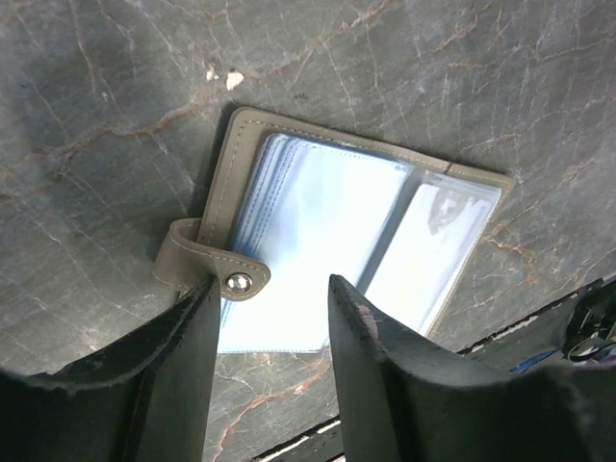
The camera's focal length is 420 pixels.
(1) how much to nudge the hand left or right for the card holder located at (325, 225)
Solution: 0.021 m to the right
(2) Depth reading at the card holder located at (325, 225)?
Solution: ~0.163 m
